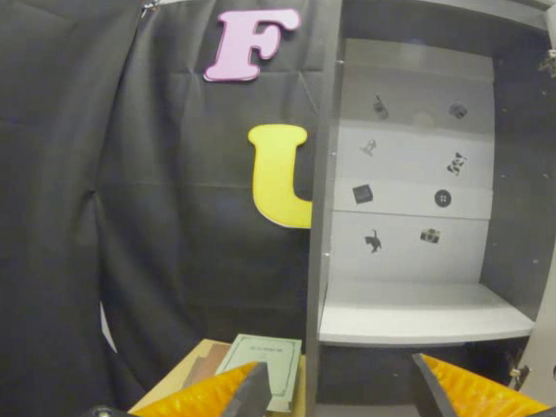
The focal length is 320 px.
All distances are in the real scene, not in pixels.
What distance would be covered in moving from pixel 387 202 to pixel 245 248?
0.428 meters

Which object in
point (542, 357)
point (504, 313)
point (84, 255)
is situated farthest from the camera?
point (84, 255)

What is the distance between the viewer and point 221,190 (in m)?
0.897

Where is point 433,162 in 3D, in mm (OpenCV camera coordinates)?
(350, -120, 644)

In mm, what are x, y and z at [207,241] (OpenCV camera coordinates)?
(-211, 109, 907)

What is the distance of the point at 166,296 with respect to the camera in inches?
37.29

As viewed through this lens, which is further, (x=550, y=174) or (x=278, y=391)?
(x=278, y=391)

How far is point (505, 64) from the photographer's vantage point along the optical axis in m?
0.510

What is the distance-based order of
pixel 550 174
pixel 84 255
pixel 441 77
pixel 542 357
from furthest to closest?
pixel 84 255 > pixel 441 77 > pixel 550 174 > pixel 542 357

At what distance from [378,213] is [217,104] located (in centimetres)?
60.7

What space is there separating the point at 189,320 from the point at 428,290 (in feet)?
2.449

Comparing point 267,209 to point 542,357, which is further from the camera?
point 267,209

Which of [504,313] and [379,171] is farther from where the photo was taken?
[379,171]

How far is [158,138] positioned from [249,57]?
40.5 centimetres

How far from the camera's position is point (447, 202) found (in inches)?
25.19

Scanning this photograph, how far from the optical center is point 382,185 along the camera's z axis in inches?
26.37

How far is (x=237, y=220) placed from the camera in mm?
890

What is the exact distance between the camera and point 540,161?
1.311 ft

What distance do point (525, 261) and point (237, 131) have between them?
0.822 metres

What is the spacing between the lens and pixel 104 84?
868mm

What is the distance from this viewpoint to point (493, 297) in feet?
1.671

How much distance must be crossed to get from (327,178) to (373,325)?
0.883 ft

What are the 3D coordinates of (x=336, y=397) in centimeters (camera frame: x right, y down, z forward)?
(9.2, 41.9, 50.1)
